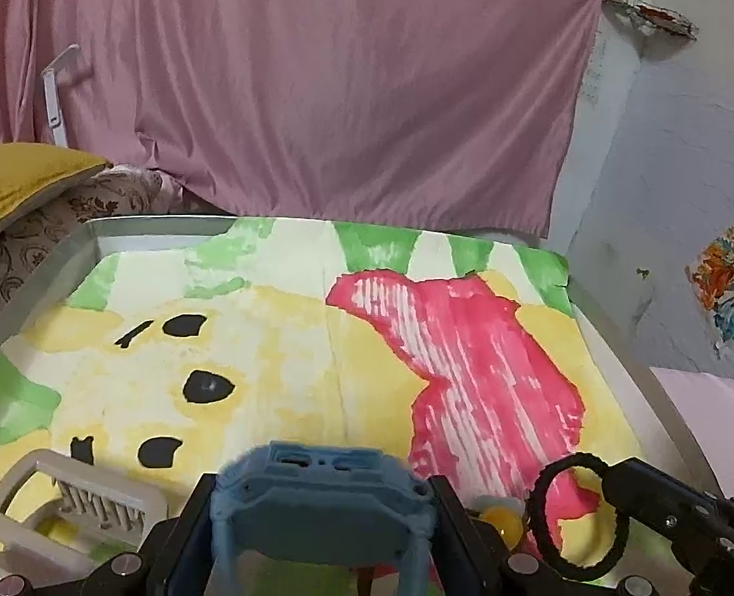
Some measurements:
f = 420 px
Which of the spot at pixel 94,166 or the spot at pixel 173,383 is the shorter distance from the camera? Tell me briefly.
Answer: It looks like the spot at pixel 173,383 is nearer.
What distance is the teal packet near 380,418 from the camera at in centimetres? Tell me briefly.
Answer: I'd need a view that shows the teal packet, and this one doesn't.
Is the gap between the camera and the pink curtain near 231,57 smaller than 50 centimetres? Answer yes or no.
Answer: no
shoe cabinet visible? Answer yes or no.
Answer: no
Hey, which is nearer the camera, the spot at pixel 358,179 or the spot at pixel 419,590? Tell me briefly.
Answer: It's the spot at pixel 419,590.
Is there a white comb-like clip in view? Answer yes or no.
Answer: yes
